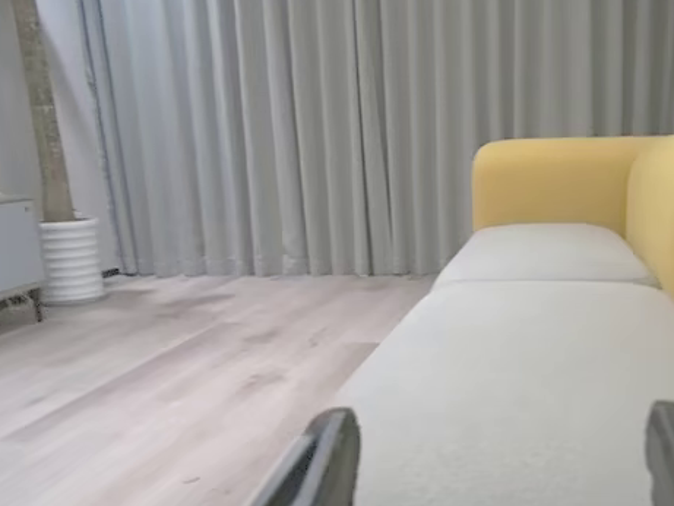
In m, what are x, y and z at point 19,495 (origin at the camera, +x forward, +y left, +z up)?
(1.516, 0.620, -0.482)

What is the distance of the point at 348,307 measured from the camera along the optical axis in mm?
3040

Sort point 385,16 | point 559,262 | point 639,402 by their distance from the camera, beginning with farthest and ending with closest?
1. point 385,16
2. point 559,262
3. point 639,402

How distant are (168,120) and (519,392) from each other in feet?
11.21

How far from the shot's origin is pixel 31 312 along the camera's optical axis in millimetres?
3287

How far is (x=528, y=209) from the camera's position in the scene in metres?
2.73

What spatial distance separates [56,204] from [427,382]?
2886 millimetres

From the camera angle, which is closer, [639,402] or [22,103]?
[639,402]

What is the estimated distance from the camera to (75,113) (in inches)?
154.35

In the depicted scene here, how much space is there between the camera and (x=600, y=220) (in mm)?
2593

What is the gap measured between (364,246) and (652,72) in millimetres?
1613

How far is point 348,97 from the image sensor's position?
370.1 centimetres

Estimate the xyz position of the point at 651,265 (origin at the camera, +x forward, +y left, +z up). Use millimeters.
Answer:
(1785, -810, -21)

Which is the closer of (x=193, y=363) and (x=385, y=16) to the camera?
(x=193, y=363)

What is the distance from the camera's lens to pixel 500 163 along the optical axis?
9.071ft

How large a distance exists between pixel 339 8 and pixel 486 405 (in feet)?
10.40

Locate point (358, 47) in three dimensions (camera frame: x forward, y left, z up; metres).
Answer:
(3.655, -0.122, 0.957)

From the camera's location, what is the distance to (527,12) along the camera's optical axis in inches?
134.57

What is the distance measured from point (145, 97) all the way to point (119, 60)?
20.6 cm

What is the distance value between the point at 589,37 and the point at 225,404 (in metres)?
2.45

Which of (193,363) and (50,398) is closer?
(50,398)

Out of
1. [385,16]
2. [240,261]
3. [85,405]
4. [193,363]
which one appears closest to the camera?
[85,405]

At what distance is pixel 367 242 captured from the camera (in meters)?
3.76
